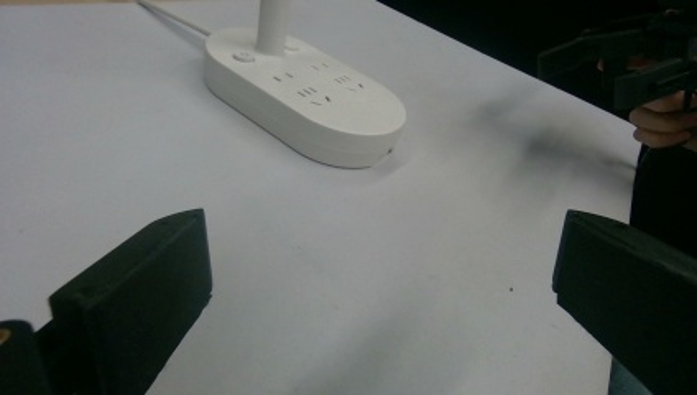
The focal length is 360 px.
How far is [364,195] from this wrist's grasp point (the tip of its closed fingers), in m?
0.13

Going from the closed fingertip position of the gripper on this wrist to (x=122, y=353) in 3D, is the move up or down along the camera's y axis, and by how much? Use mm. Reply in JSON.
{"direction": "down", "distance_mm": 19}

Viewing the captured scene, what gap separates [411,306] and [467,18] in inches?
24.29

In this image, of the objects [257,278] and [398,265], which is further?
[398,265]

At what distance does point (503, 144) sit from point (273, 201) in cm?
24.7

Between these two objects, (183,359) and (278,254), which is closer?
(183,359)

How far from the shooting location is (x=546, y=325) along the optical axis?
0.20m

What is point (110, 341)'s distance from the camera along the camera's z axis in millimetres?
56

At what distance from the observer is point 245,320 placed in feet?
0.52

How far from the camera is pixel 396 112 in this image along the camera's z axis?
0.27m

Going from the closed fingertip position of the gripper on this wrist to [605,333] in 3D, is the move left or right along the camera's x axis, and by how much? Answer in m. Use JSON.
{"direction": "right", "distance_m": 0.044}

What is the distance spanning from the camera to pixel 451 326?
182 millimetres

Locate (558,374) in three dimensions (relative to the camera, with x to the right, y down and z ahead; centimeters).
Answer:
(10.6, 8.9, 17.7)

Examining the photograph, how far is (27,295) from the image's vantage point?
14.2cm

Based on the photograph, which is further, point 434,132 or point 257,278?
point 434,132

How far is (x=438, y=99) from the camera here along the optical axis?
38.6 cm

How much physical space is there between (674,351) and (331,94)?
0.781 ft

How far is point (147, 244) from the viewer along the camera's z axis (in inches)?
2.70

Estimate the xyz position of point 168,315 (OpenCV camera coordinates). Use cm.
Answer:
(-3.5, 2.3, 7.0)

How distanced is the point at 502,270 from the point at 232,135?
19.9 cm

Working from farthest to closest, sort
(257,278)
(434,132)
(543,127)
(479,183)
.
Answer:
1. (543,127)
2. (434,132)
3. (479,183)
4. (257,278)

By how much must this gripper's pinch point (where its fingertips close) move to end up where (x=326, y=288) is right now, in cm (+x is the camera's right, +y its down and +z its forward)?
(-2.1, 4.0, 6.7)

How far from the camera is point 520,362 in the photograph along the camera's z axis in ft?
0.58

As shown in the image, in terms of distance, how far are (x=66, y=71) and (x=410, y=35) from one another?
1.421 ft

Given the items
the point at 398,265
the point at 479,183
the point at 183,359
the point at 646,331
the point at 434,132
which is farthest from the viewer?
the point at 434,132

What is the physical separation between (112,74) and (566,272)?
31.2cm

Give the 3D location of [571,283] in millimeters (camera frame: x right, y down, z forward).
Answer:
(52, 20, 82)
